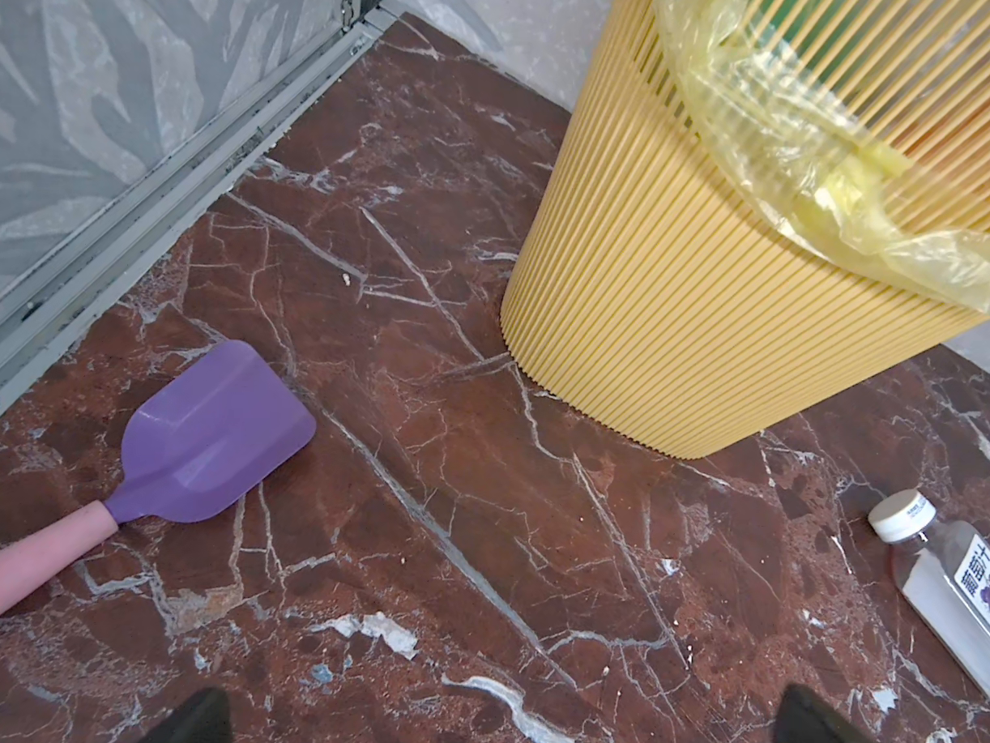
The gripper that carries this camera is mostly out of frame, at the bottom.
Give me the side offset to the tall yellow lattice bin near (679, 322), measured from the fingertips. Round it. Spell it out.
Right nine centimetres
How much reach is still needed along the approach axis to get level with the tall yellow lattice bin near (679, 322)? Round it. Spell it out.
Nineteen centimetres
